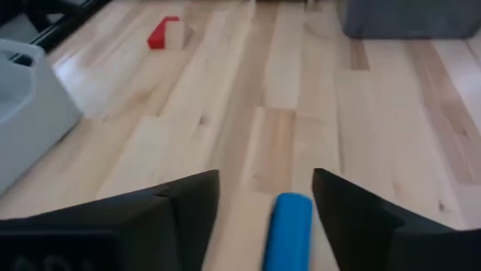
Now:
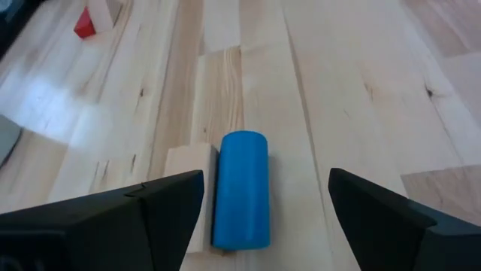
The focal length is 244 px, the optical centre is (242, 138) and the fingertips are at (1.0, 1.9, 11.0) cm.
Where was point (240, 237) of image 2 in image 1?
out of view
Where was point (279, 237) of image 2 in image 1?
out of view
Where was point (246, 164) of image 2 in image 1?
[297, 226]
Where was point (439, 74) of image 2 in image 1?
[450, 193]
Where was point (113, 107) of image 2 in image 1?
[172, 125]
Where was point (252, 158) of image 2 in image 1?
[302, 221]
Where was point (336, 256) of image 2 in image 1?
out of view
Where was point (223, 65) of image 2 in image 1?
[279, 122]
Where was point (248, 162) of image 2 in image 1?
[298, 225]
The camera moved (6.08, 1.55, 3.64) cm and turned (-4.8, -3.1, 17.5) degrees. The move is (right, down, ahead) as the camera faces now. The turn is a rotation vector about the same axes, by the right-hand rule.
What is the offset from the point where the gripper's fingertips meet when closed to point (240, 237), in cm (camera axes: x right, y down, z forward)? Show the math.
In image 1: out of view, so can't triangulate
Depth by eye ≈ 11.7 cm
Right of the camera = (x - centre x) × depth / focal length = (240 - 242) × 11.7 / 244 = -0.1 cm
Down from the camera = (y - centre y) × depth / focal length = (237 - 138) × 11.7 / 244 = 4.7 cm
Offset = (right, down, depth) - fingertips = (-0.1, 4.7, 11.7) - (1.0, 1.9, 11.0) = (-1.1, 2.8, 0.7) cm
Between the fingers? no
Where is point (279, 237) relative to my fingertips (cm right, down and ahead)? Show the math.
In image 1: out of view, so can't triangulate
Depth by eye ≈ 13.7 cm
Right of the camera = (x - centre x) × depth / focal length = (279 - 242) × 13.7 / 244 = 2.1 cm
Down from the camera = (y - centre y) × depth / focal length = (237 - 138) × 13.7 / 244 = 5.6 cm
Offset = (right, down, depth) - fingertips = (2.1, 5.6, 13.7) - (1.0, 1.9, 11.0) = (1.1, 3.7, 2.7) cm
Between the fingers? no
